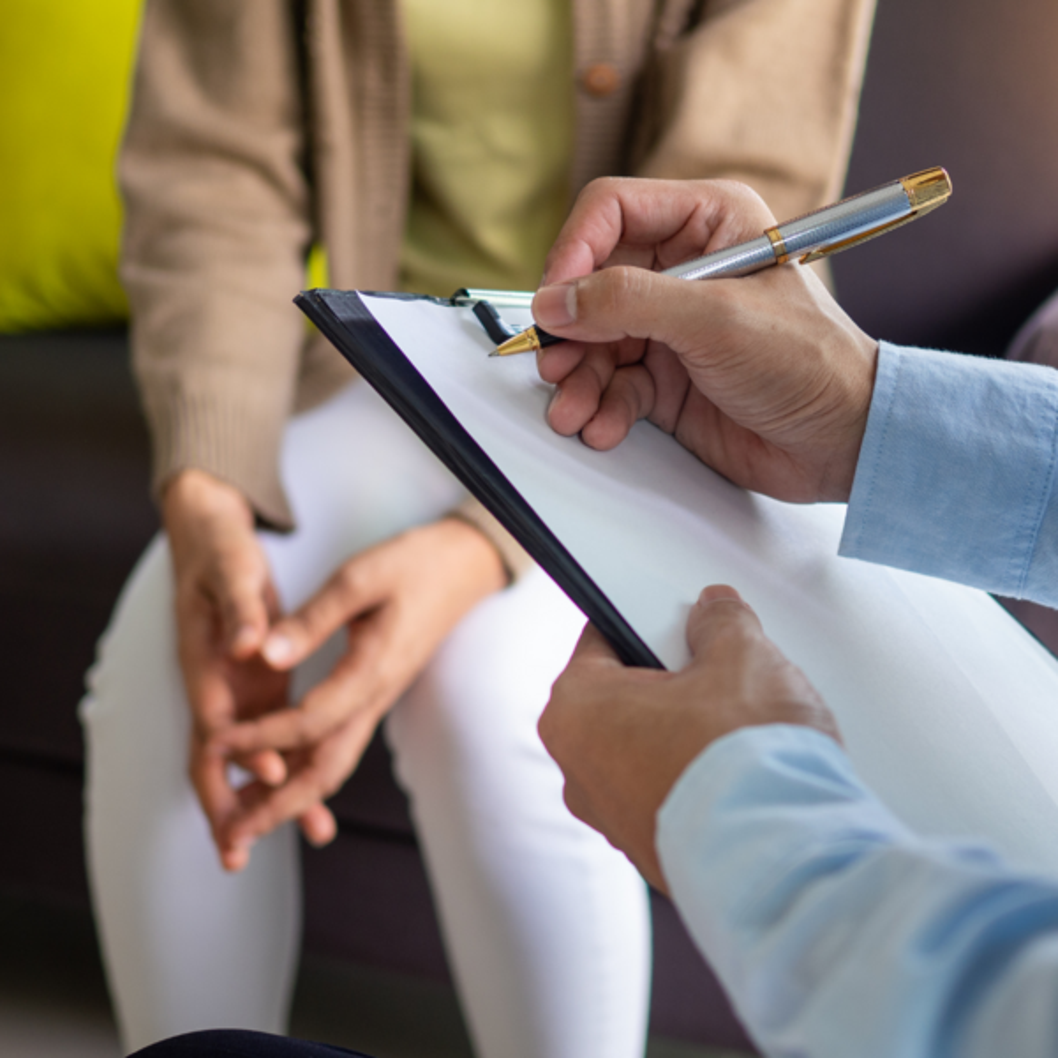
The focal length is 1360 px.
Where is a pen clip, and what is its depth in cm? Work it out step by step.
Location: (919, 200)
Edges: (803, 263), (949, 177)
Size in pixels = sqrt((949 - 803)^2 + (263 - 177)^2) = 169 px
Real size: about 4.9 cm
Depth = focal length * real size / size in pixels = 1360 * 4.9 / 169 = 39.4 cm
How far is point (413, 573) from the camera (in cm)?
52.5
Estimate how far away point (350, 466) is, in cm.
58.0
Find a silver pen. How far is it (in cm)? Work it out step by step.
Location: (797, 238)
Edges: (491, 355), (949, 182)
Size in pixels = sqrt((949 - 491)^2 + (355 - 182)^2) = 490 px
Real size: about 14.1 cm
Depth = focal length * real size / size in pixels = 1360 * 14.1 / 490 = 39.1 cm
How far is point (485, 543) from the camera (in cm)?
54.2
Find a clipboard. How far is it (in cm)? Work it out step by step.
Location: (461, 443)
Edges: (337, 291), (644, 665)
Size in pixels = sqrt((644 - 337)^2 + (665 - 291)^2) = 484 px
Real size: about 12.6 cm
Depth = focal length * real size / size in pixels = 1360 * 12.6 / 484 = 35.4 cm
